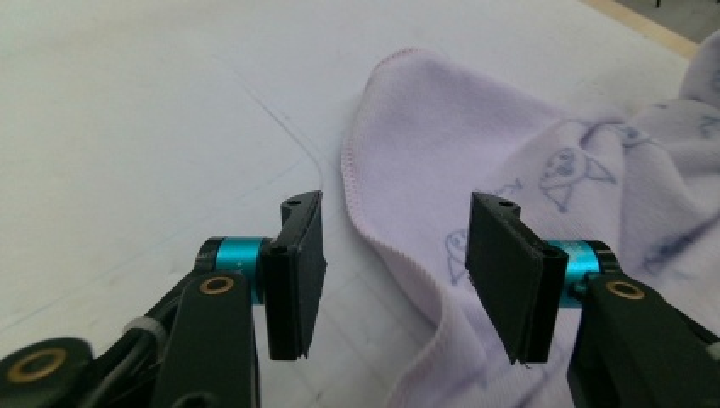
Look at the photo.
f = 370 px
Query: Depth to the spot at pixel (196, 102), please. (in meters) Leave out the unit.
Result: 0.186
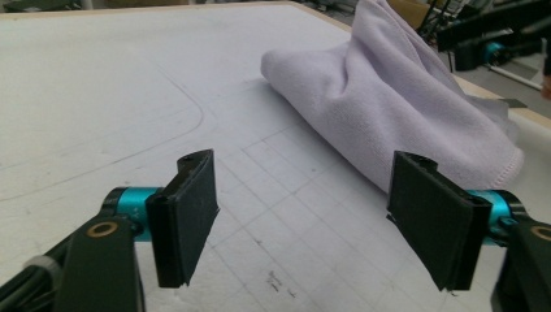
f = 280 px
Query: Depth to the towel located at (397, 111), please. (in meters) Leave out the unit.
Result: 0.193
